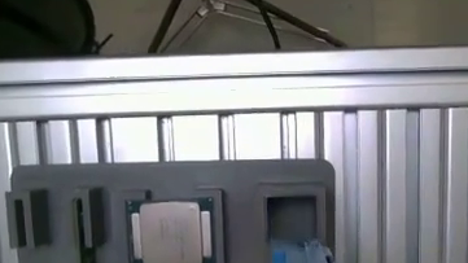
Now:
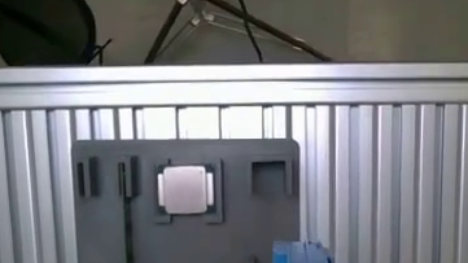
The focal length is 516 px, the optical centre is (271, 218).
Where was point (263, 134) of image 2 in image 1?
[282, 152]
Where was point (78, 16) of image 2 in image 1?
[74, 9]
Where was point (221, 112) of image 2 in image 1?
[221, 121]
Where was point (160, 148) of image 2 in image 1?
[135, 175]
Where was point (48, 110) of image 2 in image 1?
out of view
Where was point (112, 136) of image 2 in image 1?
[68, 159]
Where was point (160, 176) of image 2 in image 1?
[135, 217]
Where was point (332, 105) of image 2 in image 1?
[380, 110]
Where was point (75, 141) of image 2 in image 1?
[17, 167]
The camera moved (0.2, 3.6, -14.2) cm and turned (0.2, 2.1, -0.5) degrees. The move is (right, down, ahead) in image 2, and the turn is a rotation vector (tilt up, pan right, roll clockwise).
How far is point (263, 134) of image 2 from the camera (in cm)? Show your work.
Match in image 1: (282, 152)
Lens distortion: small
Corrected for the turn = (282, 152) rotated by (-0.2, -2.1, 0.5) degrees = (264, 154)
Parallax in y = 154 - 134 = 20 px
Pixels from centre = 154 - 218 = -64 px
Depth = (focal length * move down - pixels from centre * move ahead) / parallax = (516 * 3.6 - (-64) * (-14.2)) / 20 = (1857.6 - 908.8) / 20 = 948.8 / 20 = 47.4 cm
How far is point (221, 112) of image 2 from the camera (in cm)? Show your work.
Match in image 1: (221, 121)
Lens distortion: small
Corrected for the turn = (221, 121) rotated by (-0.2, -2.1, 0.5) degrees = (203, 122)
Parallax in x = 203 - 221 = -18 px
Pixels from centre = 203 - 271 = -68 px
Depth = (focal length * move right - pixels from centre * move ahead) / parallax = (516 * 0.2 - (-68) * (-14.2)) / (-18) = (103.2 - 965.6) / (-18) = -862.4 / (-18) = 47.9 cm
